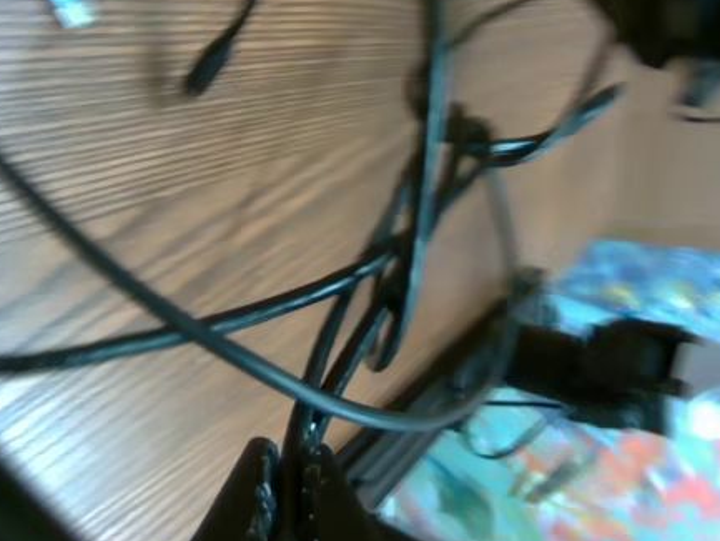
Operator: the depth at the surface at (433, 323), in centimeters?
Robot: About 46.4 centimeters.
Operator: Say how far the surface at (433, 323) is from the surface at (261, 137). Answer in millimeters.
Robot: About 255 millimeters.
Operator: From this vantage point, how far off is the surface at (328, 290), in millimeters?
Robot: About 331 millimeters.
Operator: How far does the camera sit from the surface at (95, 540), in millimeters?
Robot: About 223 millimeters.
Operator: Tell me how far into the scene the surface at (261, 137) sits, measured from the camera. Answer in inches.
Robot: About 10.3 inches.
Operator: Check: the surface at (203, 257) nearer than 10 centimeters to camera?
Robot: No.
